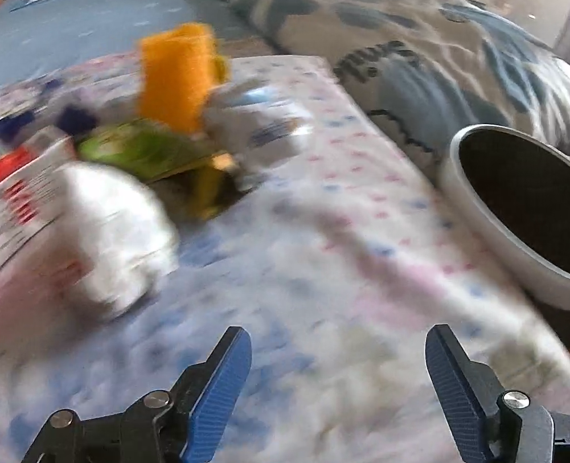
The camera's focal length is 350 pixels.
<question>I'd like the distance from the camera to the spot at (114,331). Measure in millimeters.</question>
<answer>Approximately 148 mm.</answer>
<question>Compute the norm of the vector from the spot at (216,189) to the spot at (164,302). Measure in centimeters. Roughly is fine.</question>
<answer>Roughly 6 cm.</answer>
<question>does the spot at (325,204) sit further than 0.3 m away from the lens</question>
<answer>no</answer>
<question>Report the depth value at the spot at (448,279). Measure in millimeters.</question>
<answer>181 mm, roughly.</answer>
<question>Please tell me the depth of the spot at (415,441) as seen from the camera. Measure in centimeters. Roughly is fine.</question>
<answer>About 12 cm.</answer>
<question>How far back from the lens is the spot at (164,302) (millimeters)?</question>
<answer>It's roughly 161 mm from the lens.</answer>
